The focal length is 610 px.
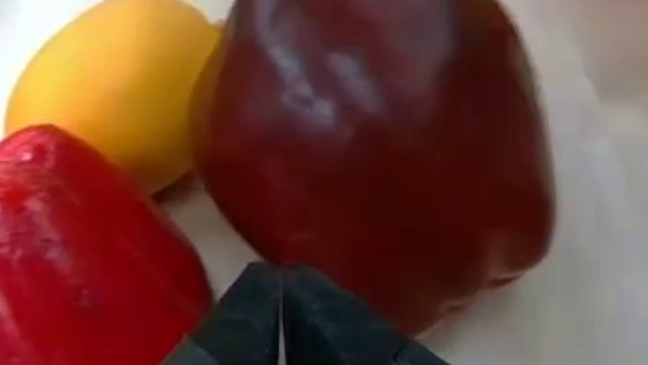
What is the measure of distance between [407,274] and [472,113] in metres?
0.032

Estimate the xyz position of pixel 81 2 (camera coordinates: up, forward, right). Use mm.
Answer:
(82, 261, -110)

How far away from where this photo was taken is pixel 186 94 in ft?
0.532

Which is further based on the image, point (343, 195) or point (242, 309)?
point (343, 195)

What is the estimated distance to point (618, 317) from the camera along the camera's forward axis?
0.151m

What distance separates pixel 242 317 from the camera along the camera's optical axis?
81 millimetres

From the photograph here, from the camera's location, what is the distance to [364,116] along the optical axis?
111 mm

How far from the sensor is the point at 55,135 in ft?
0.417

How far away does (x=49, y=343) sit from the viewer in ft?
0.339

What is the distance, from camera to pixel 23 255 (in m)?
0.103

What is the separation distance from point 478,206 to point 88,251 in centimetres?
7.3

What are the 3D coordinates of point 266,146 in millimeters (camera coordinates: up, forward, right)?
(7, 119, -11)

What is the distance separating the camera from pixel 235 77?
0.125m

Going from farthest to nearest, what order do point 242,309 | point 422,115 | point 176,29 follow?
1. point 176,29
2. point 422,115
3. point 242,309

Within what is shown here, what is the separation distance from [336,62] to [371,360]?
60 millimetres

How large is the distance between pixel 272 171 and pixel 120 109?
0.189 ft

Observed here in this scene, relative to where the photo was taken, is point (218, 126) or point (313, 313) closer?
point (313, 313)

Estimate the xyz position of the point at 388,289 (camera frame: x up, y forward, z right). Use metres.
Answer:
(-0.021, 0.121, 0.012)

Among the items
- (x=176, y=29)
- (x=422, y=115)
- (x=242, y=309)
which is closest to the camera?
(x=242, y=309)

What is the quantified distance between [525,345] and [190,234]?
0.096 metres

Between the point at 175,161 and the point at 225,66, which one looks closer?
the point at 225,66

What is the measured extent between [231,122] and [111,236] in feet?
0.112

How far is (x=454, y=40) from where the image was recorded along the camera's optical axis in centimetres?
11.6
